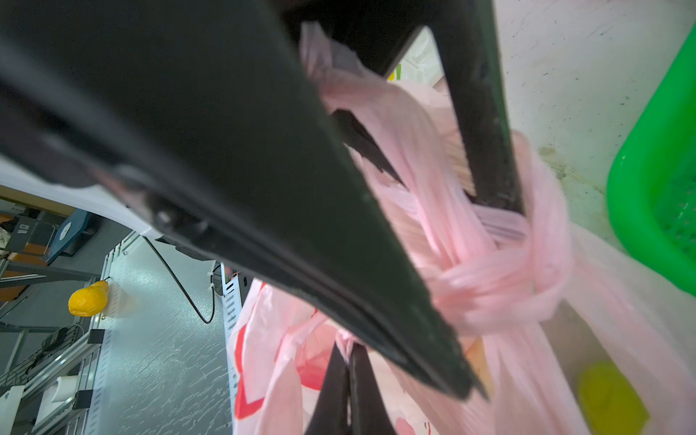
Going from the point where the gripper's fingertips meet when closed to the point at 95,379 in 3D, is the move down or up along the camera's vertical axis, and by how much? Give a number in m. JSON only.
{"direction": "down", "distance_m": 0.283}

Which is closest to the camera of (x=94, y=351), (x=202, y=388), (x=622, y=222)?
(x=622, y=222)

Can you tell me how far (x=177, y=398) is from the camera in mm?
386

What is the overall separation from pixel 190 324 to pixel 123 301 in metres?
0.301

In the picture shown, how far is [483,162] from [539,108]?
297 millimetres

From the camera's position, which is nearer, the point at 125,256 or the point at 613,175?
the point at 613,175

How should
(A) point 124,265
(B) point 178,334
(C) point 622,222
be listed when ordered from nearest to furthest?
(C) point 622,222
(B) point 178,334
(A) point 124,265

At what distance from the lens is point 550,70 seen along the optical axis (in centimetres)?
28.9

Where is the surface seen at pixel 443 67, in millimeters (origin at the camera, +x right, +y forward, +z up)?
(25, 61, 34)

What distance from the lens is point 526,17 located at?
33.1 cm

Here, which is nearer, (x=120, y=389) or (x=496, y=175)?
(x=496, y=175)

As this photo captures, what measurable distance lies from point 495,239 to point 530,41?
0.376 m

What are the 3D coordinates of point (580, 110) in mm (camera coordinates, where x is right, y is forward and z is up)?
(250, 257, 101)

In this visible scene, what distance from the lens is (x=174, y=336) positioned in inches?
17.64

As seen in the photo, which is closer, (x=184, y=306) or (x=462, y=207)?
(x=462, y=207)

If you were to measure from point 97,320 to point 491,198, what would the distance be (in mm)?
911

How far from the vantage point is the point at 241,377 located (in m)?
0.104

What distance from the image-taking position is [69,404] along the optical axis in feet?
1.624

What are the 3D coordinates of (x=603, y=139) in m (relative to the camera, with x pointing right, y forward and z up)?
(0.253, 0.238, 0.067)

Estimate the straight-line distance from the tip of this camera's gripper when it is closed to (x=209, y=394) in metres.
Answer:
0.385

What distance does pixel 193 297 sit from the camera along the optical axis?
463 millimetres

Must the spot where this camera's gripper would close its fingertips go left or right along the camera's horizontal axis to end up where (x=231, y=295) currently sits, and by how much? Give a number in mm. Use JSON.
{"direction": "left", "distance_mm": 188}

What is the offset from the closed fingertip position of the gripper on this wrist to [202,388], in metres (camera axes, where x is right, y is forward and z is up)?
(-0.216, 0.274, -0.198)

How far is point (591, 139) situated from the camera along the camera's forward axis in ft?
0.798

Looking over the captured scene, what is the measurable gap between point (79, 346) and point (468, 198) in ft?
2.909

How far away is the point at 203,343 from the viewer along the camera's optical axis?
404mm

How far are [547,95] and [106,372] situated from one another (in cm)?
88.7
